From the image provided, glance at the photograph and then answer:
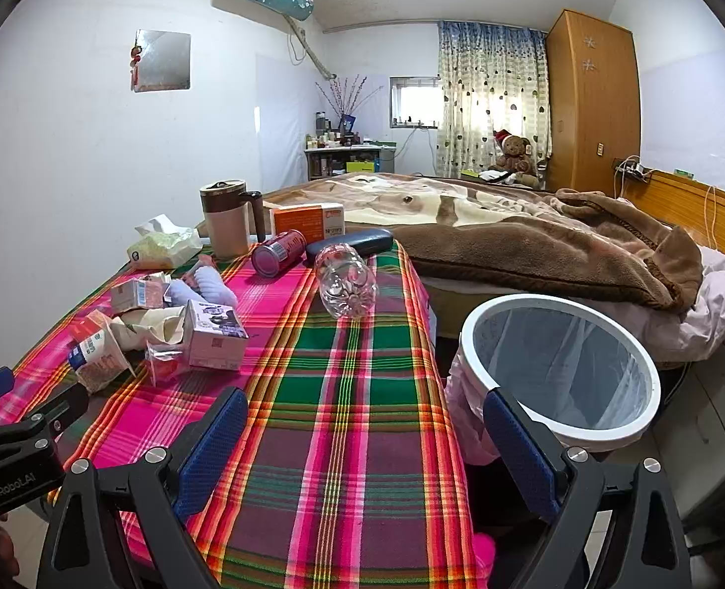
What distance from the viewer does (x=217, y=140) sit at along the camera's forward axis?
61.38 inches

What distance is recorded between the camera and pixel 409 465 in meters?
0.173

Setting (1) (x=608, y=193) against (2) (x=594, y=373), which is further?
(1) (x=608, y=193)

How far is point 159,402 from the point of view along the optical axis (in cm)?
21.5

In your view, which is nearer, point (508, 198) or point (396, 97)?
point (508, 198)

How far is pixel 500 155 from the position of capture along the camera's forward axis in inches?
89.62

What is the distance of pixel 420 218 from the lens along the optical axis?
3.258 ft

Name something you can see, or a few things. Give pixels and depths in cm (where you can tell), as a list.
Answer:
- purple drink carton (215, 337): 23.5 cm
- white-rimmed bin (559, 369): 35.7 cm
- empty clear bottle (345, 279)
- brown blanket (543, 247): 63.7 cm

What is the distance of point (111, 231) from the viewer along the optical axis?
105.1 cm

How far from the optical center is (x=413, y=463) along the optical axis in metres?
0.174

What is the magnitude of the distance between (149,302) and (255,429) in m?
0.217

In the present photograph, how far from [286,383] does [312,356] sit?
41 millimetres

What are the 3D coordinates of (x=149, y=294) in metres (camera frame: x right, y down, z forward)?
(-0.250, -0.003, 0.299)

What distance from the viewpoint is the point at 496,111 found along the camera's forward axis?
212.7 cm

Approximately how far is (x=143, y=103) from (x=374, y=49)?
2176mm

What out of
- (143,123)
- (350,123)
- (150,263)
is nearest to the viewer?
(150,263)

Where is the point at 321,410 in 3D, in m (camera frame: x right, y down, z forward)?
(-0.031, 0.087, 0.218)

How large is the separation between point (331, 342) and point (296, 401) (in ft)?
0.270
